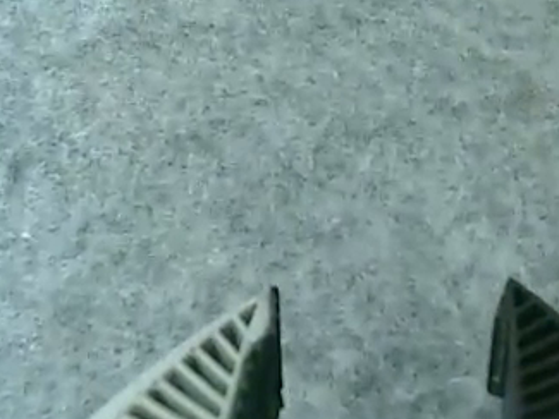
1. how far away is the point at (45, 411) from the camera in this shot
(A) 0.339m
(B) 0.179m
B
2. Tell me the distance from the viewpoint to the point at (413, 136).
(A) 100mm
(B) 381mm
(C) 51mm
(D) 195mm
D
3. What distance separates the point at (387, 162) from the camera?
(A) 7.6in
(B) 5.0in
A
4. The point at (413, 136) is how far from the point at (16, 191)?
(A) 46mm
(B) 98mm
B
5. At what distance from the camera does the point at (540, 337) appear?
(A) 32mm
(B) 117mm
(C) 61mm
B
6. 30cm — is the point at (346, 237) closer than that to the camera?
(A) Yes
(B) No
A
